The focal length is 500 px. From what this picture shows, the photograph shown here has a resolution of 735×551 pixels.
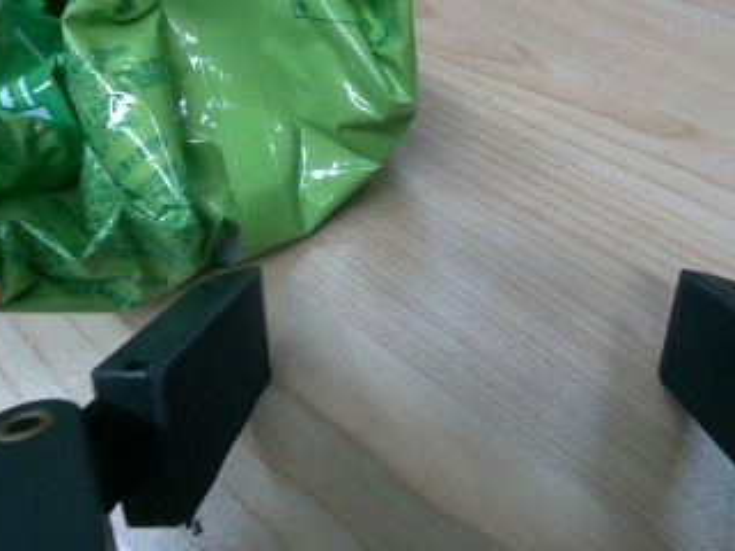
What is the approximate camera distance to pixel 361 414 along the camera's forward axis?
0.321ft

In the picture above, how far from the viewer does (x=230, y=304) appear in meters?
0.078

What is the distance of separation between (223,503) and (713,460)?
9.0 centimetres

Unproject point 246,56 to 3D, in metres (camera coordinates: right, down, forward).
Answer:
(-0.024, -0.044, 0.103)

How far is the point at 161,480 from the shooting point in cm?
6.4

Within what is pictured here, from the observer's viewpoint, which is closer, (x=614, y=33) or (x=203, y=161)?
(x=203, y=161)

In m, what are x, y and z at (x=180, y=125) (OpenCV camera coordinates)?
(-0.036, -0.029, 0.101)

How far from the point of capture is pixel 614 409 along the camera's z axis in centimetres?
9.3

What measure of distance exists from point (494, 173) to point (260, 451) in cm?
8.2

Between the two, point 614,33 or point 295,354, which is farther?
point 614,33

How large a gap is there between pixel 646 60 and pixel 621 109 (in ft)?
0.073

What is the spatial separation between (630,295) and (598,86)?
0.212ft

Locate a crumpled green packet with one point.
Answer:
(159,138)

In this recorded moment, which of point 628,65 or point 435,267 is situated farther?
point 628,65

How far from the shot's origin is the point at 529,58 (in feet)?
0.461

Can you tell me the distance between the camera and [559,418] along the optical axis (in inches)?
3.67

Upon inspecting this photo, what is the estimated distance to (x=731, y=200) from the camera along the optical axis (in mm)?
112

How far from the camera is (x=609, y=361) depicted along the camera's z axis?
9.7 cm
